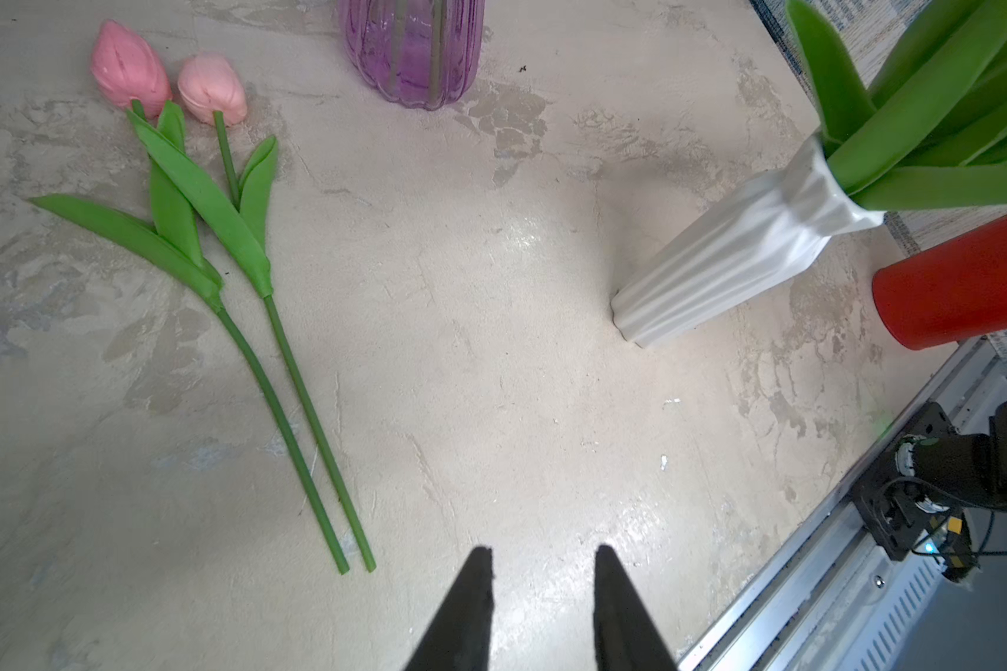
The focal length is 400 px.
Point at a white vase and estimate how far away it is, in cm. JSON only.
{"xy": [760, 237], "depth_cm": 21.3}
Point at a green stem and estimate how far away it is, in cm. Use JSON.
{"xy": [218, 113], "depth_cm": 25.6}
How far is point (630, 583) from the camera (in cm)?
8.3
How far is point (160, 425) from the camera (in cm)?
21.4
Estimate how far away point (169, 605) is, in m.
0.195
